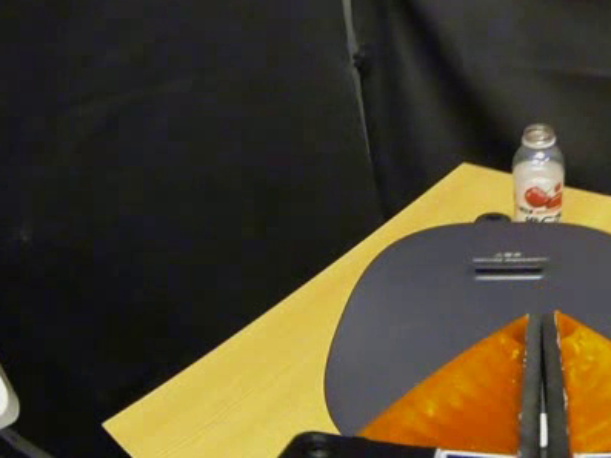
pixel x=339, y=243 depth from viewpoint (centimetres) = 119.0
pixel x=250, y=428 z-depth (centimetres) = 45.2
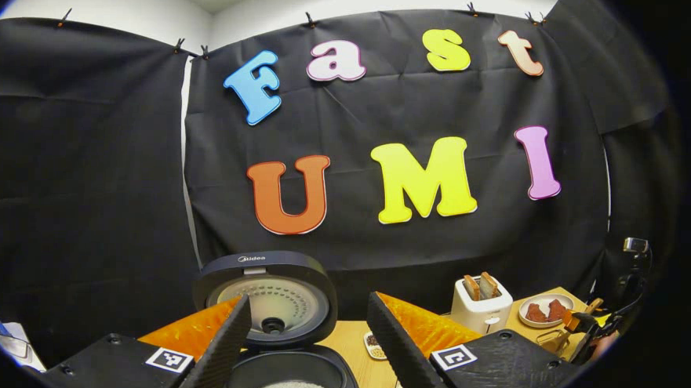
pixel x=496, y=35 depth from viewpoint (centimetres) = 71.0
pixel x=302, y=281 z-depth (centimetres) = 32.9
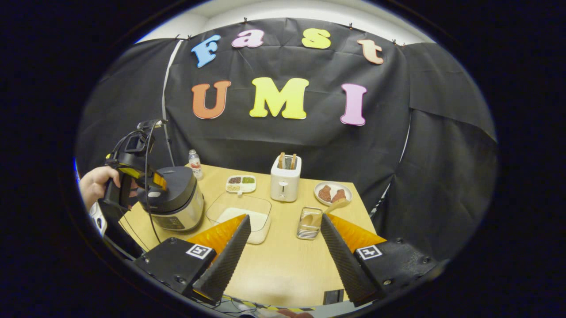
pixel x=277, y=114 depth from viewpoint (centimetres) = 83.1
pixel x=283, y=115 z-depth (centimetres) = 83.4
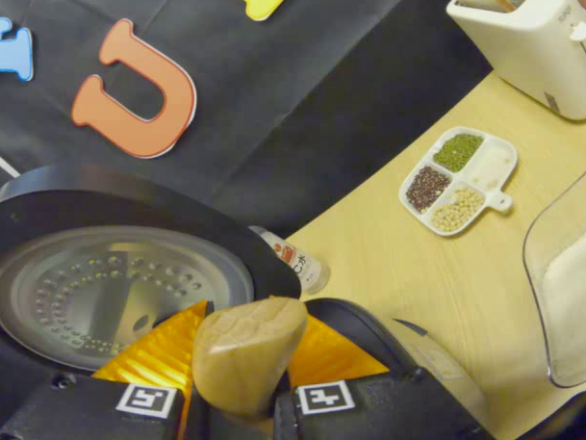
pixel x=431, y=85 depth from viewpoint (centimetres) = 52.5
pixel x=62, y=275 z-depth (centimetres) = 12.2
